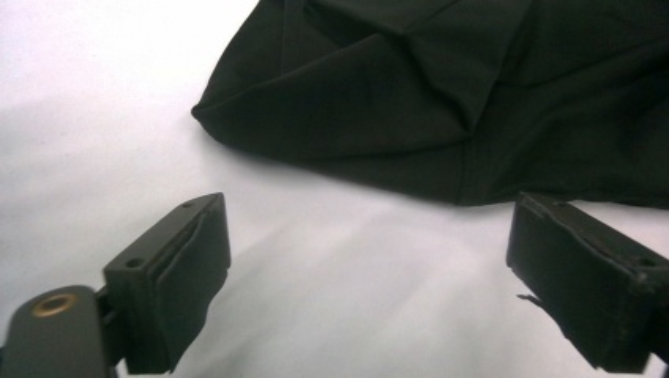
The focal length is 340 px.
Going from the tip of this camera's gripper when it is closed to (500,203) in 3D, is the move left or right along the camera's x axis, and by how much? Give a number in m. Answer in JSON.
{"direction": "right", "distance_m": 0.052}

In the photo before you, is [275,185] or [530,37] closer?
[275,185]

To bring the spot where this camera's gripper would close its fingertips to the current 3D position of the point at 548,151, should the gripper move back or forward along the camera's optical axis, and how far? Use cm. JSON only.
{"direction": "forward", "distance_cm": 2.5}

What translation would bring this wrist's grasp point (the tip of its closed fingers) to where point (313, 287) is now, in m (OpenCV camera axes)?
(-0.017, 0.026, 0.003)

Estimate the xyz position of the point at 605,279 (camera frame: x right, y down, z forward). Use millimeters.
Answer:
(51, 17, 64)

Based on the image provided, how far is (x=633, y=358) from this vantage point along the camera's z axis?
0.208ft

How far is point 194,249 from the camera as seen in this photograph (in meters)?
0.07

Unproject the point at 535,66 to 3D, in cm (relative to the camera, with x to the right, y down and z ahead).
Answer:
(9.2, -5.6, 15.7)

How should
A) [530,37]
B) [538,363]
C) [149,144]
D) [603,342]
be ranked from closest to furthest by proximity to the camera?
[603,342] < [538,363] < [149,144] < [530,37]

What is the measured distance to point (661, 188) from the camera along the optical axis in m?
0.14

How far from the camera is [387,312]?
11.5cm

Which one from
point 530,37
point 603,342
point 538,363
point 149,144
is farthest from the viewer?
point 530,37

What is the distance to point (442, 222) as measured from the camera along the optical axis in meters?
0.13

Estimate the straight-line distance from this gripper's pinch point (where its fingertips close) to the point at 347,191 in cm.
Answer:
2.2

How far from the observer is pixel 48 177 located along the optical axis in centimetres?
12.3

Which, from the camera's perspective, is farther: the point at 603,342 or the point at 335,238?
the point at 335,238

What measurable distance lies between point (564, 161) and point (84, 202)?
7.19 inches

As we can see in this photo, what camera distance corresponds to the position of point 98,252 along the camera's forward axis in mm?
113

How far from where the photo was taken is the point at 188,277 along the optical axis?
0.07 metres

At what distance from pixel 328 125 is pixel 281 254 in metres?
0.05

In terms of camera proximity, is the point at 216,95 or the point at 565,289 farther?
the point at 216,95

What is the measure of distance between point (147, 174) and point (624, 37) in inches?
8.69

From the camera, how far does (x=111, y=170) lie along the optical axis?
12.8 cm

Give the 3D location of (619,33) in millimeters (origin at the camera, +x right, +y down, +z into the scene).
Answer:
(135, -74, 161)

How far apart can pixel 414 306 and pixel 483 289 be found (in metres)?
0.03

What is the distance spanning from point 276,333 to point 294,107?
7.4cm

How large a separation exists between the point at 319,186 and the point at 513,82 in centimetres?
10.1
